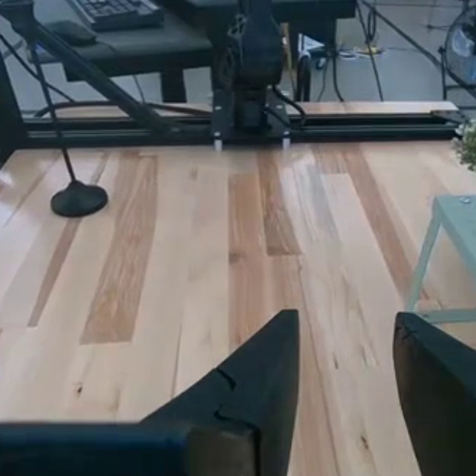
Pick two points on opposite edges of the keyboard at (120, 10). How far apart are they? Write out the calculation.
Physical size ≈ 18.2 cm
Opposite edges: (74, 10), (160, 10)
Size in pixels = 160 - 74 = 86 px
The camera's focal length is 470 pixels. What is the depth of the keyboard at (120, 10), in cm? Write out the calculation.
Distance = focal length × physical size / size in pixels = 470 × 18.2 / 86 = 99.5 cm
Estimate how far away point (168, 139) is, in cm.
71.1
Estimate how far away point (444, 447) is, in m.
0.076
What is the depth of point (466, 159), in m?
0.483
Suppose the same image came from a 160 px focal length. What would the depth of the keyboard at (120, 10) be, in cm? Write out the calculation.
Distance = focal length × physical size / size in pixels = 160 × 18.2 / 86 = 33.9 cm
